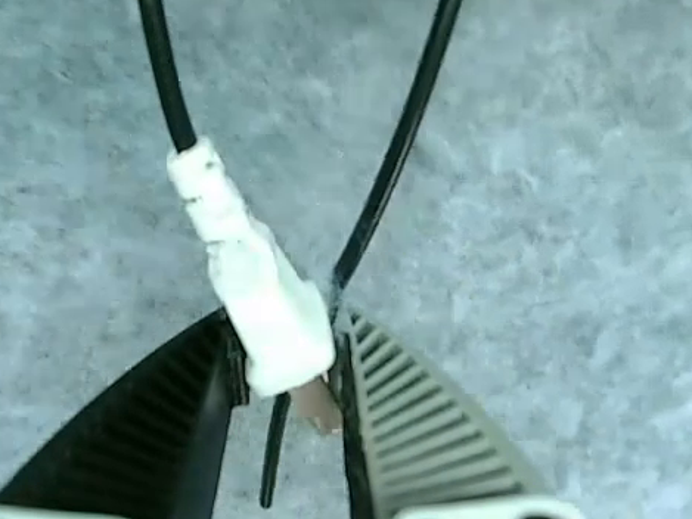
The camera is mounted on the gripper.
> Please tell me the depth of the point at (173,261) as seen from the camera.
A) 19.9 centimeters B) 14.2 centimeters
B
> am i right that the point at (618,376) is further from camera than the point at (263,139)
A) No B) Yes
B
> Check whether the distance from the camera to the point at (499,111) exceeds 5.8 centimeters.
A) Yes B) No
A
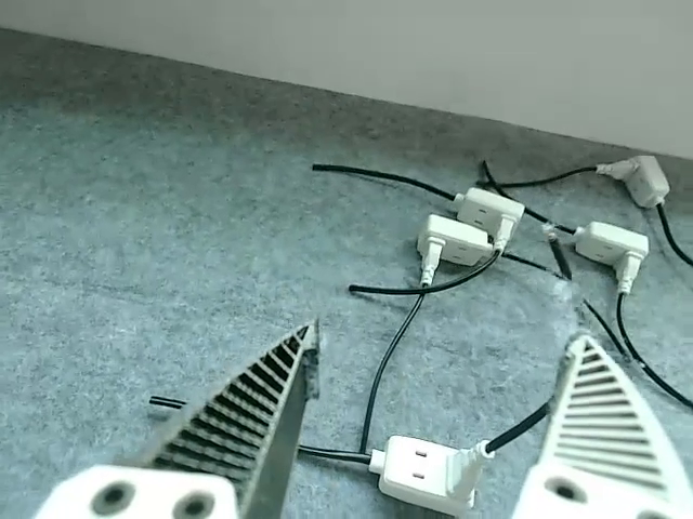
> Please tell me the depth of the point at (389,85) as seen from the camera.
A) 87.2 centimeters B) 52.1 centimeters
B
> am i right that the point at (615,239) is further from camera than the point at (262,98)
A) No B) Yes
A
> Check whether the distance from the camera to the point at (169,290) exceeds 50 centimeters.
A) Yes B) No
B
